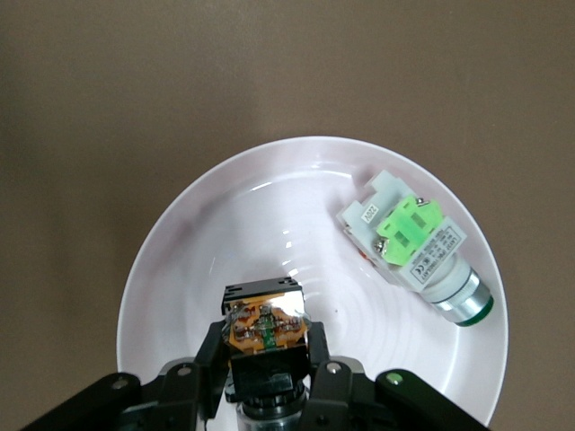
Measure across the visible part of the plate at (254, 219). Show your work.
Physical span ≈ 17.5 cm
Edges: (141, 247), (503, 292)
Apparent span = √((503 − 141)² + (292 − 247)²) = 365 px
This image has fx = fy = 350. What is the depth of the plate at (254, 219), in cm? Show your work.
Depth = focal length × physical span ÷ apparent span = 350 × 17.5 ÷ 365 = 16.8 cm
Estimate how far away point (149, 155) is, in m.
0.171
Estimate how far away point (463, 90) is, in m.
0.199
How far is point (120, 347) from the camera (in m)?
0.149
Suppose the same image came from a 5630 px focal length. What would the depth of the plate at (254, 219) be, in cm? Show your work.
Depth = focal length × physical span ÷ apparent span = 5630 × 17.5 ÷ 365 = 269.9 cm
